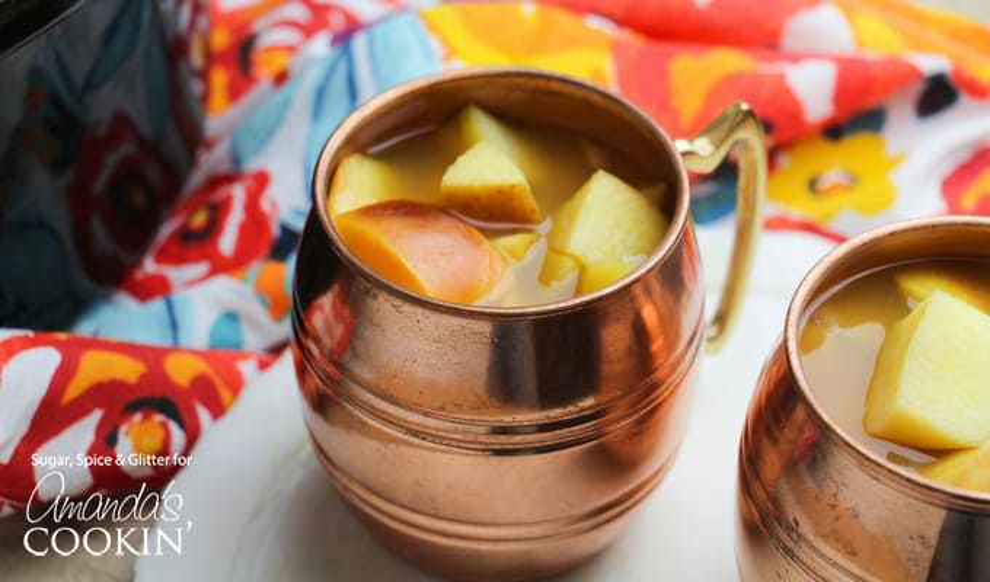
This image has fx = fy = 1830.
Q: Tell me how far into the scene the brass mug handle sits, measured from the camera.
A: I'd say 425 mm.
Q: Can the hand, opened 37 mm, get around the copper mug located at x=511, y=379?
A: no
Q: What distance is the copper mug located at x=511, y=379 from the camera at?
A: I'd say 353 mm.
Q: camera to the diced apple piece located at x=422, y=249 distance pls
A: The diced apple piece located at x=422, y=249 sits about 372 mm away.
